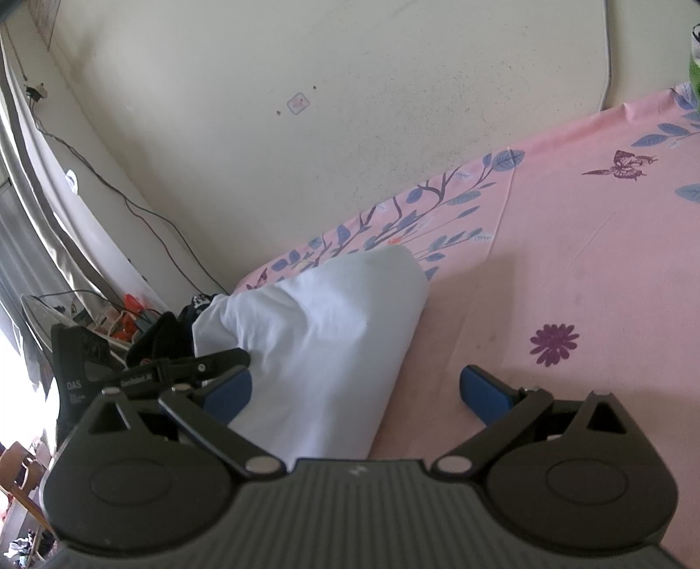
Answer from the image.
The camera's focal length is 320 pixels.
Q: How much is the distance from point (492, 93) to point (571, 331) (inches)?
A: 12.6 in.
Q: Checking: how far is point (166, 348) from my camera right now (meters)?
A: 0.429 m.
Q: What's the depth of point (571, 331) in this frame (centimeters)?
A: 14.1 cm.
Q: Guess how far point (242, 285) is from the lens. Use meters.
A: 0.721 m.
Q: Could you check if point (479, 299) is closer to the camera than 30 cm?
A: Yes.
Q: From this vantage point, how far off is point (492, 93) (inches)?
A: 12.6 in.
